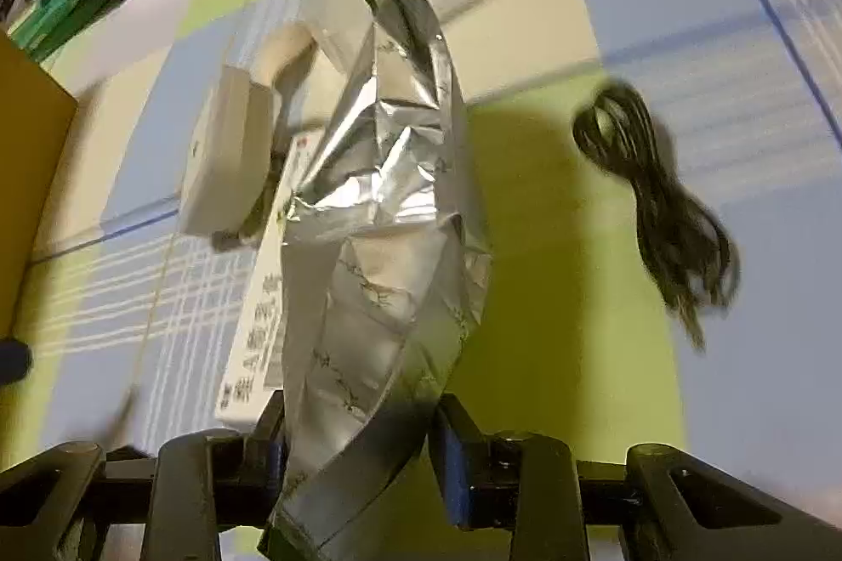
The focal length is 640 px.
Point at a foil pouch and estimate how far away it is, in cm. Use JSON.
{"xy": [386, 256], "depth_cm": 13.0}
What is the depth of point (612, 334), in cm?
18.1
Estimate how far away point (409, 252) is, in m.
0.129
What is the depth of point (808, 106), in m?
0.178
